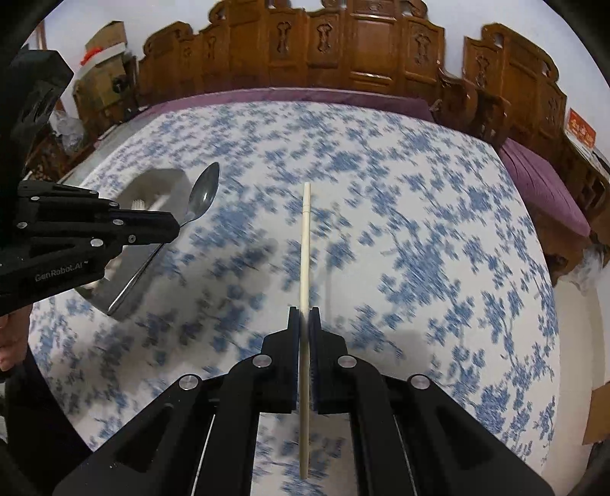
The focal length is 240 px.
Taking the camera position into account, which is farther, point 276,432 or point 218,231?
point 218,231

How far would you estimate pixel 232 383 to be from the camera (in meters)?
0.07

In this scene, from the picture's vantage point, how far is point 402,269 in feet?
0.76

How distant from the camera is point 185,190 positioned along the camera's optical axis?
0.881ft

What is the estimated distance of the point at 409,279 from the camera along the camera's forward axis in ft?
0.74

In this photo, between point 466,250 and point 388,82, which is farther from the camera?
point 388,82

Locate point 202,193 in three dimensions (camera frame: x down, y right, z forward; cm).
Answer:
(-4.4, -7.1, 14.9)

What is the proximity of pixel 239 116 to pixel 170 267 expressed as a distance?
446 mm

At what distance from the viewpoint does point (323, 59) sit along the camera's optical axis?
0.86 meters

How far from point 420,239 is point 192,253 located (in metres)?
0.27

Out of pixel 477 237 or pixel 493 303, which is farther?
pixel 477 237

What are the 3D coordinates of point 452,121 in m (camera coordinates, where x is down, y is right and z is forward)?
(-0.439, 0.482, 0.554)

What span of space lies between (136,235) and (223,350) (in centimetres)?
12.8

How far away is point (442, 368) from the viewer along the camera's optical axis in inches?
6.67

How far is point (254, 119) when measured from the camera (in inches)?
18.64

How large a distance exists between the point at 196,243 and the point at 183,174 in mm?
93

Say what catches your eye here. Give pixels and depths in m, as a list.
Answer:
- chopstick (305,244): 0.146 m

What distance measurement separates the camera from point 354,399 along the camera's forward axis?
2.53 inches
